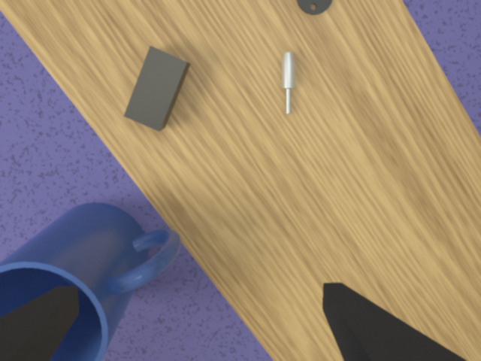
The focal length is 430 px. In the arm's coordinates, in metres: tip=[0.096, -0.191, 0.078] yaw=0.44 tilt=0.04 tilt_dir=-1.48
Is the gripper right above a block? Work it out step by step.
Block: pixel (156, 89)
Going straight down, the gripper lands at: (216, 196)
Error right in the picture ≈ -0.035 m
Error up in the picture ≈ 0.077 m
Picture right, in the arm's axes = (cos(yaw), sin(yaw)) = (cos(0.44), sin(0.44)) = (0.905, 0.426)
Picture up, in the arm's axes = (-sin(yaw), cos(yaw)) = (-0.426, 0.905)
Move = error right × picture right + error up × picture up = -0.035 × (0.905, 0.426) + 0.077 × (-0.426, 0.905) = (-0.064, 0.055) m
New position = tip + move = (0.096, -0.191) + (-0.064, 0.055) = (0.032, -0.136) m
Distance to move = √((-0.064)² + 0.055²) = 0.084 m
Lined up (within 0.02 m)? 0.084 ≥ 0.02, so no
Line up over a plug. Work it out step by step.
Plug: pixel (288, 77)
Going straight down, the gripper lands at: (216, 196)
Error right in the picture ≈ 0.050 m
Error up in the picture ≈ 0.085 m
Picture right, in the arm's axes = (cos(yaw), sin(yaw)) = (cos(0.44), sin(0.44)) = (0.905, 0.426)
Picture up, in the arm's axes = (-sin(yaw), cos(yaw)) = (-0.426, 0.905)
Move = error right × picture right + error up × picture up = 0.050 × (0.905, 0.426) + 0.085 × (-0.426, 0.905) = (0.009, 0.098) m
New position = tip + move = (0.096, -0.191) + (0.009, 0.098) = (0.105, -0.093) m
Distance to move = √(0.009² + 0.098²) = 0.098 m
Lined up before moving (within 0.02 m)? 0.098 ≥ 0.02, so no
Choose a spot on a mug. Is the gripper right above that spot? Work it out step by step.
Mug: pixel (93, 265)
Going straight down, the gripper lands at: (216, 196)
Error right in the picture ≈ -0.063 m
Error up in the picture ≈ -0.014 m
Picture right, in the arm's axes = (cos(yaw), sin(yaw)) = (cos(0.44), sin(0.44)) = (0.905, 0.426)
Picture up, in the arm's axes = (-sin(yaw), cos(yaw)) = (-0.426, 0.905)
Move = error right × picture right + error up × picture up = -0.063 × (0.905, 0.426) + (-0.014) × (-0.426, 0.905) = (-0.051, -0.040) m
New position = tip + move = (0.096, -0.191) + (-0.051, -0.040) = (0.045, -0.231) m
Distance to move = √((-0.051)² + (-0.040)²) = 0.065 m
Lined up (within 0.02 m)? 0.065 ≥ 0.02, so no
